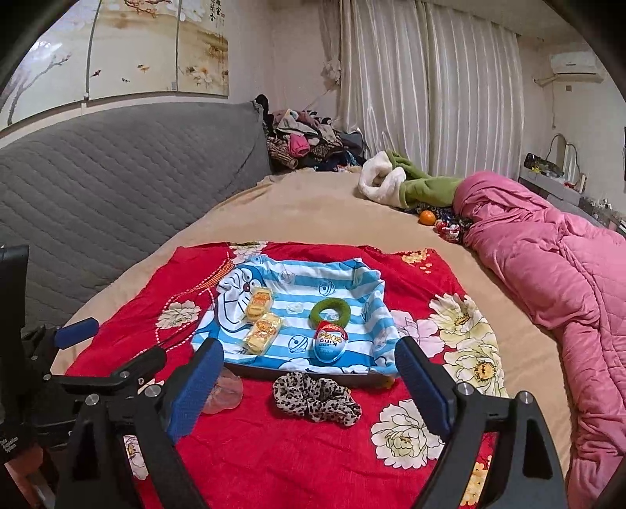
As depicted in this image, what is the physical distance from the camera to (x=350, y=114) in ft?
6.961

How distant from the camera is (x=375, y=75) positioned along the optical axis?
69.77 inches

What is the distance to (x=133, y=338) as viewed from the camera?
37.5cm

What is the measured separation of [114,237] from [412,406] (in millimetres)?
916

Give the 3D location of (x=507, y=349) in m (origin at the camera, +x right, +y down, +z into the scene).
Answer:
(0.394, 0.151, 0.344)

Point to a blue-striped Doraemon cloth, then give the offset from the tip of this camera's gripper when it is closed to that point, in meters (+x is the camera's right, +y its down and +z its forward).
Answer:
(297,274), offset (-0.031, -0.035, 0.379)

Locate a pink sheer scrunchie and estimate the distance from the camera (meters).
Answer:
(226,391), 0.297 meters

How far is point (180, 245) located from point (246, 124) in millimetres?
1113

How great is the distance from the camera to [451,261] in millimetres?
607

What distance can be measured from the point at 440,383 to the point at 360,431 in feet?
0.823

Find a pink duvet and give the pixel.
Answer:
(548, 274)

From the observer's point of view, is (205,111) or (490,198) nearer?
(490,198)

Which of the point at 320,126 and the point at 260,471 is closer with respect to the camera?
the point at 260,471

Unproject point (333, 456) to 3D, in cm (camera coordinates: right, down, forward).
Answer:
(2.8, 22.6, 23.4)

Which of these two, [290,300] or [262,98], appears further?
[262,98]

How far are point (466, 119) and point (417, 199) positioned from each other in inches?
80.55

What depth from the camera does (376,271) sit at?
46.2 cm

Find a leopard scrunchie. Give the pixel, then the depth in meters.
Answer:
[316,397], 0.298 meters

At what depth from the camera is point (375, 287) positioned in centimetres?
45.1

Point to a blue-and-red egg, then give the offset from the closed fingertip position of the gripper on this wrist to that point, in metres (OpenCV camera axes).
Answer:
[327,345], offset (0.024, 0.070, 0.219)

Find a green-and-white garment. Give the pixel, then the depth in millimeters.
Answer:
(398,183), 927 millimeters

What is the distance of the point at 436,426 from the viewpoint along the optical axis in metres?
0.066

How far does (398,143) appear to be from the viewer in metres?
2.120
